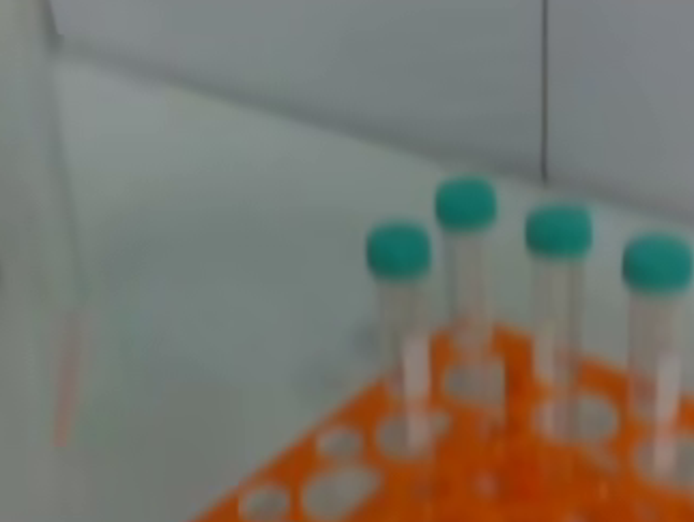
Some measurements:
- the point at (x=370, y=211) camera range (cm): 67.0
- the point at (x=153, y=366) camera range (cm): 56.2
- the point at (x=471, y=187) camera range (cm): 43.5
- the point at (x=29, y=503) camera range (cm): 49.0
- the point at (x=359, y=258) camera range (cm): 62.9
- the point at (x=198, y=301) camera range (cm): 60.5
